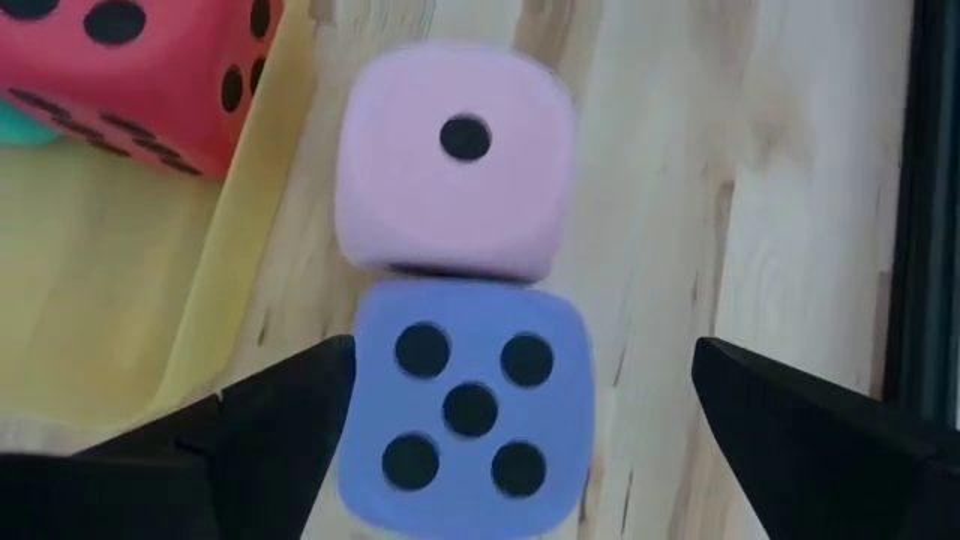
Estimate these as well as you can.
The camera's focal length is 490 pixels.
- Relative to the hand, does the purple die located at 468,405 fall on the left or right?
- From what I can see, left.
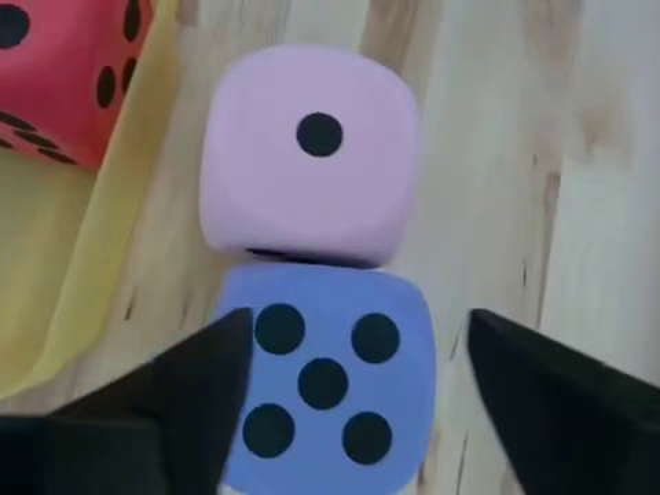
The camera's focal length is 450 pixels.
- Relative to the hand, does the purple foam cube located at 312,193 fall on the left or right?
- From what I can see, left.
